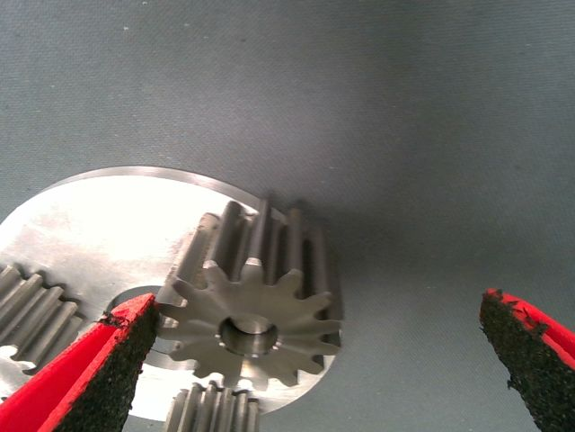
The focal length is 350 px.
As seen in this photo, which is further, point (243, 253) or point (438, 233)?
point (438, 233)

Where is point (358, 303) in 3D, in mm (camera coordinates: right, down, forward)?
(26, 36, 134)

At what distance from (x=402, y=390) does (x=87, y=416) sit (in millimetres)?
141

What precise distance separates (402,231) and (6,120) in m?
0.124

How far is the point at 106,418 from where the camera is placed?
0.069m

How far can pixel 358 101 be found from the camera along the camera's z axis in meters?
0.096

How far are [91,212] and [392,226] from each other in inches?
3.83

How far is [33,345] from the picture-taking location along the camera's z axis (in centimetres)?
10.4

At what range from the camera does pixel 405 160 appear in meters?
0.105

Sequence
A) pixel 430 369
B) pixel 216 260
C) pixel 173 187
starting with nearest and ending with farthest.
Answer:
pixel 216 260 < pixel 173 187 < pixel 430 369

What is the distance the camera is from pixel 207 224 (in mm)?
105

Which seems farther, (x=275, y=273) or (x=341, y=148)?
(x=341, y=148)

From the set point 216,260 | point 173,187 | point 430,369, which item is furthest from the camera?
point 430,369

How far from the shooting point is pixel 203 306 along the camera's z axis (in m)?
0.085

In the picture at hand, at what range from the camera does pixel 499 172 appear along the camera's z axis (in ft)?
0.350

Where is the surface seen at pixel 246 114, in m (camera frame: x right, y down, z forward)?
(-0.013, -0.027, 0.098)

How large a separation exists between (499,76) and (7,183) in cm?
14.6

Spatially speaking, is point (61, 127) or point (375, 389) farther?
point (375, 389)

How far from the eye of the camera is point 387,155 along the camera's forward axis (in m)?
0.104

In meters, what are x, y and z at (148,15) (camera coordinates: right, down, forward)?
(-0.036, -0.048, 0.084)

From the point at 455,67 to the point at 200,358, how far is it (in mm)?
104

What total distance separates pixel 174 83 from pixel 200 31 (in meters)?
0.015

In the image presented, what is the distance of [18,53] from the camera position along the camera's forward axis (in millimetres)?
87
